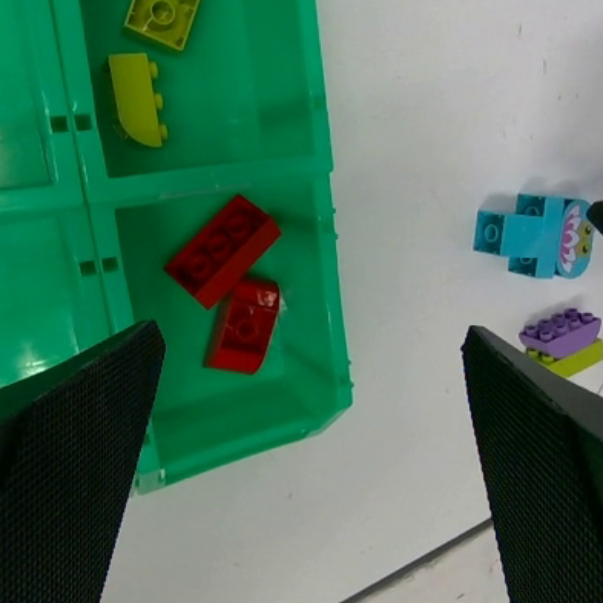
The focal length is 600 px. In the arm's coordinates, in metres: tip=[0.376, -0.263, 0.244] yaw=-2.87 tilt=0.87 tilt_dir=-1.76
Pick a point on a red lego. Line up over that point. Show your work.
Red lego: at (235, 238)
Where the gripper would land: (147, 245)
Gap right in the image ≈ 0.047 m
Gap up in the image ≈ 0.004 m
Image right, in the arm's axes = (cos(yaw), sin(yaw)) = (cos(-2.87), sin(-2.87)) = (-0.963, -0.268)
Image up, in the arm's axes = (-sin(yaw), cos(yaw)) = (0.268, -0.963)
Move = gap right × image right + gap up × image up = 0.047 × (-0.963, -0.268) + 0.004 × (0.268, -0.963) = (-0.044, -0.016) m
Target = tip + move = (0.376, -0.263) + (-0.044, -0.016) = (0.332, -0.279) m
Distance to move = √((-0.044)² + (-0.016)²) = 0.047 m
Lined up already (within 0.02 m)? 0.047 ≥ 0.02, so no
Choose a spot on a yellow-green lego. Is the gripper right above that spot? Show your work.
Yellow-green lego: at (132, 72)
Where the gripper would land: (147, 245)
Gap right in the image ≈ -0.012 m
Gap up in the image ≈ 0.092 m
Image right, in the arm's axes = (cos(yaw), sin(yaw)) = (cos(-2.87), sin(-2.87)) = (-0.963, -0.268)
Image up, in the arm's axes = (-sin(yaw), cos(yaw)) = (0.268, -0.963)
Move = gap right × image right + gap up × image up = -0.012 × (-0.963, -0.268) + 0.092 × (0.268, -0.963) = (0.036, -0.085) m
Target = tip + move = (0.376, -0.263) + (0.036, -0.085) = (0.412, -0.348) m
Distance to move = √(0.036² + (-0.085)²) = 0.092 m
Lined up (within 0.02 m)? 0.092 ≥ 0.02, so no
